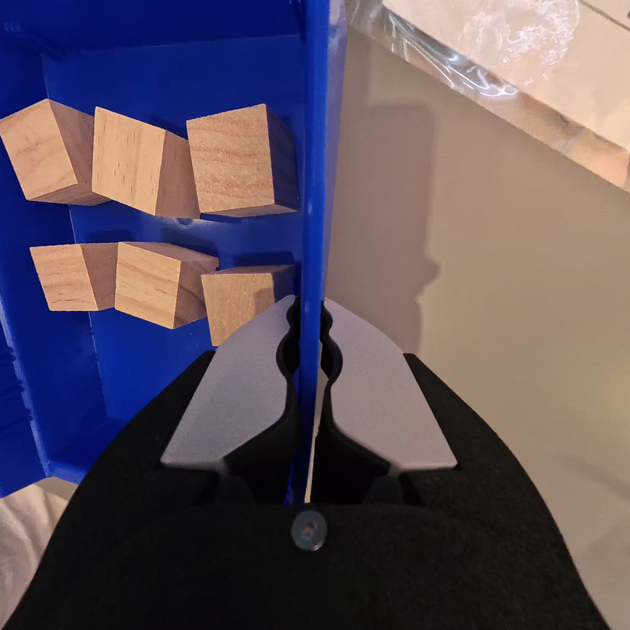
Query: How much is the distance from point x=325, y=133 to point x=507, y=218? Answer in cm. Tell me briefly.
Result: The estimated distance from point x=507, y=218 to point x=325, y=133 is 16.8 centimetres.
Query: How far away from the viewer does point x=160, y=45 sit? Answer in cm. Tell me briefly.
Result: In this image, the depth of point x=160, y=45 is roughly 15.7 centimetres.
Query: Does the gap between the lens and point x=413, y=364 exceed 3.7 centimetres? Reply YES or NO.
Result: YES.
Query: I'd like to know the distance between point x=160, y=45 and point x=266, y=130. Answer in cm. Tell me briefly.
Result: The direct distance between point x=160, y=45 and point x=266, y=130 works out to 9.4 centimetres.
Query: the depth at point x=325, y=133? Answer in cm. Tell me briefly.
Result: The distance between the lens and point x=325, y=133 is 8.0 centimetres.
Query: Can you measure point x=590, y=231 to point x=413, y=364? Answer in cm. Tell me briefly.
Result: A string stretched from point x=590, y=231 to point x=413, y=364 would measure 18.4 centimetres.
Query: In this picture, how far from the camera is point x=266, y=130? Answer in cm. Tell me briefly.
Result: The distance from the camera to point x=266, y=130 is 12.3 centimetres.
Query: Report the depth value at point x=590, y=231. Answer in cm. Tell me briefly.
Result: The range from the camera to point x=590, y=231 is 18.8 centimetres.
